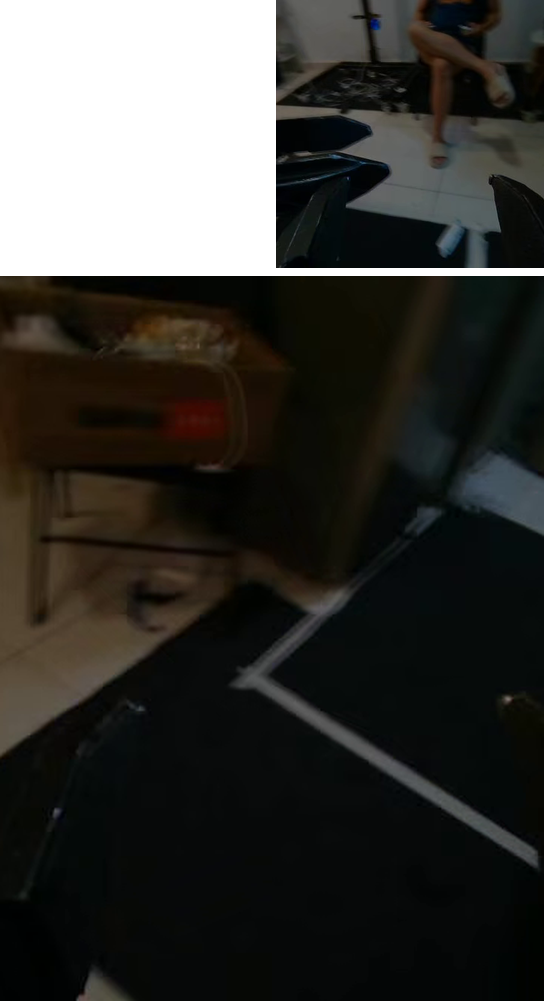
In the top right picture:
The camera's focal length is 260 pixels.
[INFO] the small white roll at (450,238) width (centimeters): 7.2
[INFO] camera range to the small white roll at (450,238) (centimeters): 95.2
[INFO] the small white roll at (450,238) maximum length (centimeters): 14.4
